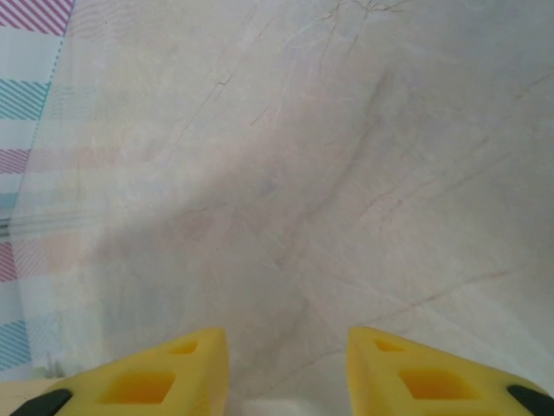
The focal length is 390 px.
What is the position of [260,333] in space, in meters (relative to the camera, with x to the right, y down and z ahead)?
(-0.008, 0.062, 0.193)

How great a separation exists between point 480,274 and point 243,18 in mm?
144

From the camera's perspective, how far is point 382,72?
12.7cm

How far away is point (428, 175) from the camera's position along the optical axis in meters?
0.119

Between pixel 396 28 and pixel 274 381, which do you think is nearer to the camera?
pixel 396 28

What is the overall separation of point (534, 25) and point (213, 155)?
15.0 cm

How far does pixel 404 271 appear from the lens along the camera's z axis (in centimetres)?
12.9

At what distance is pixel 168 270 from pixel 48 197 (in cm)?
33.0

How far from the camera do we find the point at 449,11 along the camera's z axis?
109 mm

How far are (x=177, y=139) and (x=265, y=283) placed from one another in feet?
0.349

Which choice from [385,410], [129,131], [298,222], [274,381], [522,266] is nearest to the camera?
[385,410]

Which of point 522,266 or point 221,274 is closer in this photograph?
point 522,266

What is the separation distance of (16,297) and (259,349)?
845mm

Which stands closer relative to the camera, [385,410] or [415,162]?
[385,410]

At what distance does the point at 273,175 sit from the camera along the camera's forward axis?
0.173m

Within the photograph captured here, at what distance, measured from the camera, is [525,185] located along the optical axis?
0.328 feet

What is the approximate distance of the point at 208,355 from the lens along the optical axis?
0.250 feet

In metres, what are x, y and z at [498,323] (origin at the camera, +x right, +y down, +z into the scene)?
(0.062, 0.032, 0.109)

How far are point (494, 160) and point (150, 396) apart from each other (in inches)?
3.98

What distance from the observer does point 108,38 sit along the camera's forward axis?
296 millimetres

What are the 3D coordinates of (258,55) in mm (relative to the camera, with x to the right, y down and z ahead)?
(-8, -67, 171)

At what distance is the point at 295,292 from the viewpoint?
6.72 inches

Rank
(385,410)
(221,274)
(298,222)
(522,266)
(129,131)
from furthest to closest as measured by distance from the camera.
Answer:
1. (129,131)
2. (221,274)
3. (298,222)
4. (522,266)
5. (385,410)
